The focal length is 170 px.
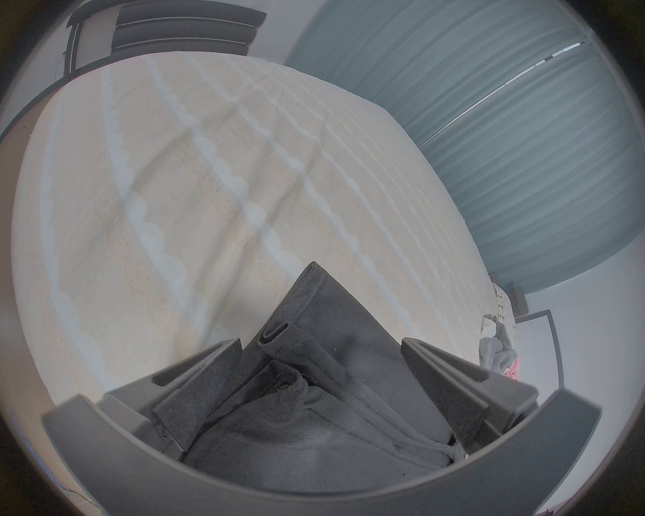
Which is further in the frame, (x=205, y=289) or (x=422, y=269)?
(x=422, y=269)

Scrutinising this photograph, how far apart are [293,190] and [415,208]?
0.321 metres

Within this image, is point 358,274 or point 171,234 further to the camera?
point 358,274

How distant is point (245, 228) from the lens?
129 mm

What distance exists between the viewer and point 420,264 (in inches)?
11.00

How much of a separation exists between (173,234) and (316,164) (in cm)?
18.0

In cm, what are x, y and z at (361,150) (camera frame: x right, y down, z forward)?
(8.2, -22.0, 31.7)

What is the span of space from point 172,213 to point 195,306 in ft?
0.223

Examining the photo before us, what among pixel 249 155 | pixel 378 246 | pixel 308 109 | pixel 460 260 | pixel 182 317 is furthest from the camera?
pixel 460 260

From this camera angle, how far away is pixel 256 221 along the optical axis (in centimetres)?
13.6

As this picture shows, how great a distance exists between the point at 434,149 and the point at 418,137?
0.493 feet

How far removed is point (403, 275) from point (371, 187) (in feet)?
0.492

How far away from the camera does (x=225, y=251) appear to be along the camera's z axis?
114 millimetres

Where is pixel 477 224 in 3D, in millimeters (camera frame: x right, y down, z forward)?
(1188, -252, 1041)

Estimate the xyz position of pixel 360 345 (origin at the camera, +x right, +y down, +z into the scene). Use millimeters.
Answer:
(35, 79, 146)

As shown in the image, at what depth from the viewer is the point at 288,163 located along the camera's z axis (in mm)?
180

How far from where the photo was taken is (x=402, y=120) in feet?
3.342

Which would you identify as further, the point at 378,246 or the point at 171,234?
the point at 378,246

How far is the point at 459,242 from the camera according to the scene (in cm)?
56.9

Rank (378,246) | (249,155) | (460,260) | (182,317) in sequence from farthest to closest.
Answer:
(460,260)
(378,246)
(249,155)
(182,317)

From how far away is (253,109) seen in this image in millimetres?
185

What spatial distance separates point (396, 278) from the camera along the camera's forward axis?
0.727 ft

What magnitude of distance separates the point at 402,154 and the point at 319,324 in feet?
2.140
